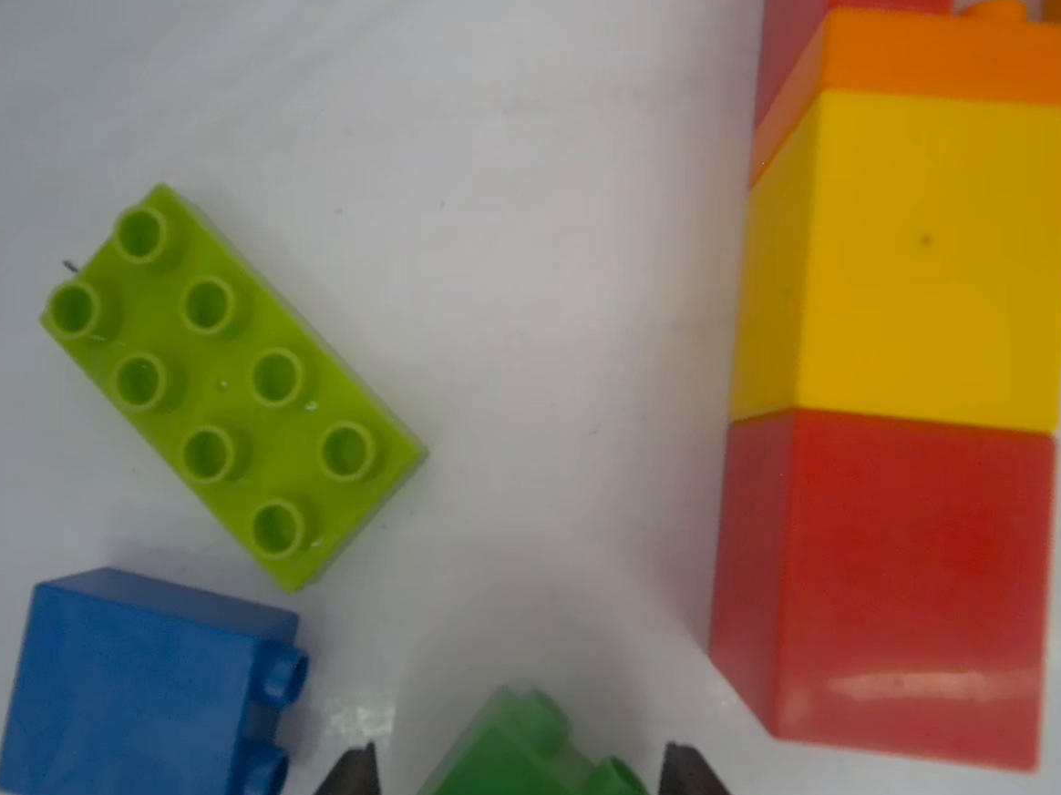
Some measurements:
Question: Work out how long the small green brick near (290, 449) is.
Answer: About 6.4 centimetres.

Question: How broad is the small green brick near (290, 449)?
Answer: About 3.2 centimetres.

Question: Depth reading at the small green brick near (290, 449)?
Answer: About 10.2 centimetres.

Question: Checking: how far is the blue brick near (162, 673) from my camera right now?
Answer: About 9.6 centimetres.

